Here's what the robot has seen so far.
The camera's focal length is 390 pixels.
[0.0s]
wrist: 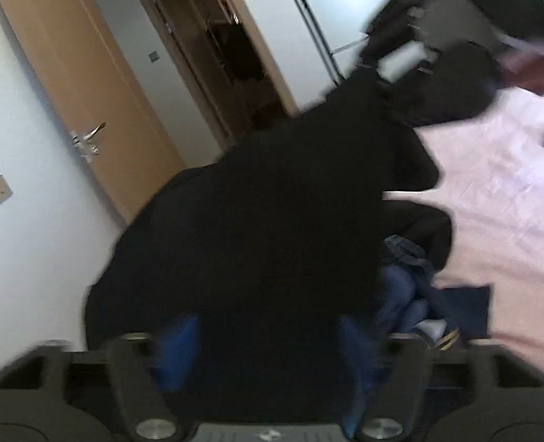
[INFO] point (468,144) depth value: 29.3 inches
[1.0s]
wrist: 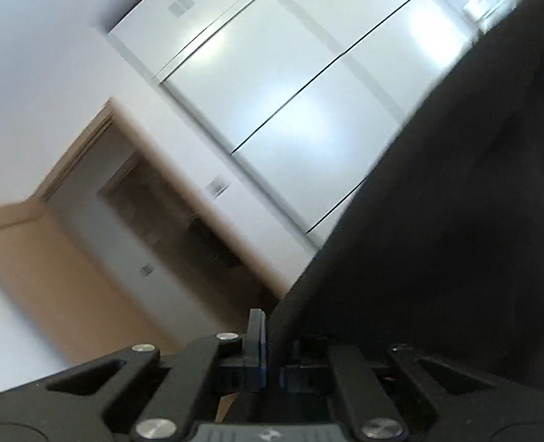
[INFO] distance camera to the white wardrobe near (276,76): 93.6 inches
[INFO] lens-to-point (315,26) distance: 91.6 inches
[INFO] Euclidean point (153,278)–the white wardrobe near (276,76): 68.1 inches
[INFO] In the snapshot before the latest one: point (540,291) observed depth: 15.3 inches
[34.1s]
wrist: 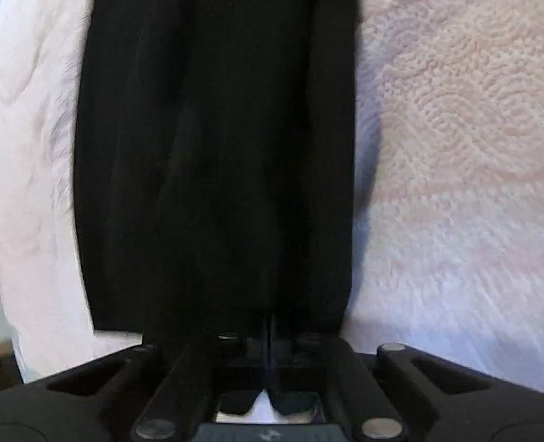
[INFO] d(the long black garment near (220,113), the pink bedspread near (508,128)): 3.7 inches
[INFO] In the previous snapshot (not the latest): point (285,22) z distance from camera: 91.7 inches
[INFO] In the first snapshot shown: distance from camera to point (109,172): 58.5 inches
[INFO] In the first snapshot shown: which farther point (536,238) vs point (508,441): point (536,238)
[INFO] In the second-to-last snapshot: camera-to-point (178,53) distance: 93.9 inches
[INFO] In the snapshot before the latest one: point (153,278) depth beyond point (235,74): 18.3 inches
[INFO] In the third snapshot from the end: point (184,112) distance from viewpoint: 112.5 inches
